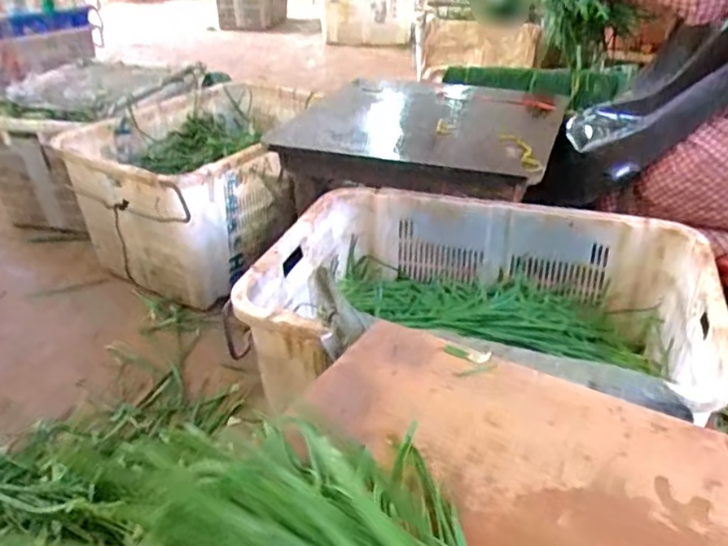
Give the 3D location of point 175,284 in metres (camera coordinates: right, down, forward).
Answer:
(-0.420, 0.024, 1.382)

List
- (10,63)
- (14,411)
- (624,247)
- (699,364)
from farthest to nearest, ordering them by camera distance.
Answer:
(10,63) > (14,411) > (624,247) > (699,364)

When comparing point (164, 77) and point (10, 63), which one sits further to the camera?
point (10, 63)

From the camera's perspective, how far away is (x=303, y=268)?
106.5 centimetres

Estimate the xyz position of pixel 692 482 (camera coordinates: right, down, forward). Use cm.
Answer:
(28.3, 18.1, 53.5)

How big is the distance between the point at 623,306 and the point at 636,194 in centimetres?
21.6

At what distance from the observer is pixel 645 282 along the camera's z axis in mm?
1047

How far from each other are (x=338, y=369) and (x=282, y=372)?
9.81 inches

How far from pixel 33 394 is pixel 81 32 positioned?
1873 millimetres

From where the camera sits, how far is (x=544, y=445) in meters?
0.57

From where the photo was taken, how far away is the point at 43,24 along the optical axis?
7.674 feet

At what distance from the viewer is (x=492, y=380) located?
655mm

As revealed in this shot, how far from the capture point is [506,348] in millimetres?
758

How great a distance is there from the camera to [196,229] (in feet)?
4.15

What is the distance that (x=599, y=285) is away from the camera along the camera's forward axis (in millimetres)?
1084

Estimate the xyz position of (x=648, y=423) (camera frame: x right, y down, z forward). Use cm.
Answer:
(27.3, 14.4, 59.6)

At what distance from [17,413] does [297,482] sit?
38.04 inches

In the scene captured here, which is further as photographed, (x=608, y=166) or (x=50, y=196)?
(x=50, y=196)

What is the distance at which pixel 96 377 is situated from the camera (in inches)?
49.55

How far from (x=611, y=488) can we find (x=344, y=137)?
85.2 cm

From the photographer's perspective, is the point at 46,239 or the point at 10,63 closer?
the point at 46,239

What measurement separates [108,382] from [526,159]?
0.94m

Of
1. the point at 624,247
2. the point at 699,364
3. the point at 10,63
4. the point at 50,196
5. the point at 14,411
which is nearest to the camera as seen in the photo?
the point at 699,364
